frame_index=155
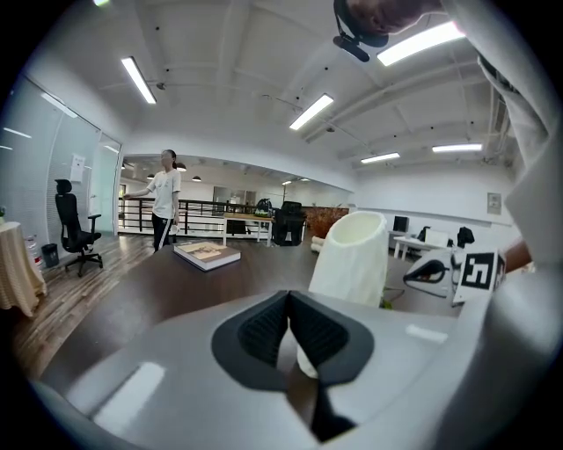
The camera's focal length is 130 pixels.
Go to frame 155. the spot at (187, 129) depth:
8 ft
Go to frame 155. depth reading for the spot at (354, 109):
7 ft
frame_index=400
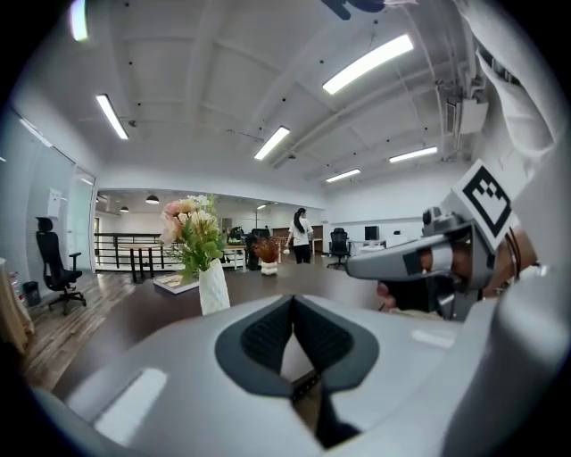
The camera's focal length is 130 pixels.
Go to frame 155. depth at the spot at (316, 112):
6 ft
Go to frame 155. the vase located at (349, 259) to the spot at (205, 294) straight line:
1 ft
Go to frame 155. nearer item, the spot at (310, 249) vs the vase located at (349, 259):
The vase located at (349, 259)
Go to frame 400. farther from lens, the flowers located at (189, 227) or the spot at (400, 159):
The spot at (400, 159)
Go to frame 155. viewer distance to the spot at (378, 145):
11 ft
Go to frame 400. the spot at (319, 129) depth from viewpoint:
9 ft
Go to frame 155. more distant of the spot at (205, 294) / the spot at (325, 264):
The spot at (205, 294)
